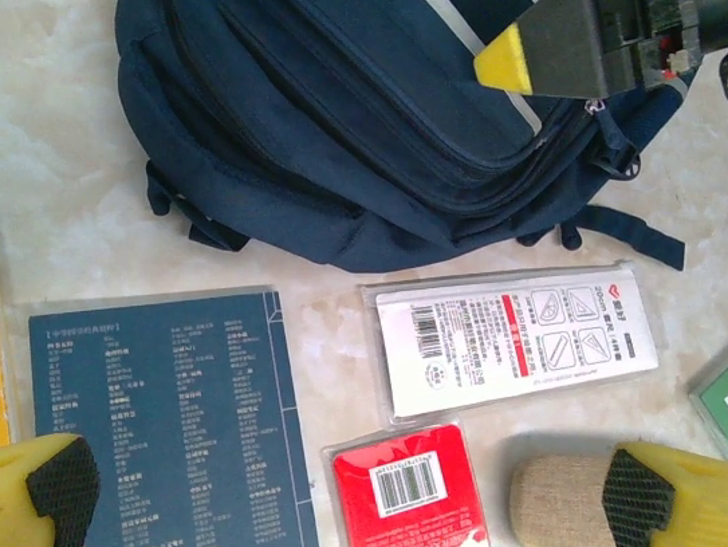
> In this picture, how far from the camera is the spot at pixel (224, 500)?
0.269 m.
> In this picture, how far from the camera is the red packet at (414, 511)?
0.302 m.
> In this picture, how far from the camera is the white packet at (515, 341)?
0.354 m.
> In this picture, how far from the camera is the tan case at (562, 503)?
0.324 m.
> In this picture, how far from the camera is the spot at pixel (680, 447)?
0.388 m.
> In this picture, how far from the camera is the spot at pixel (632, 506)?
0.087 m.
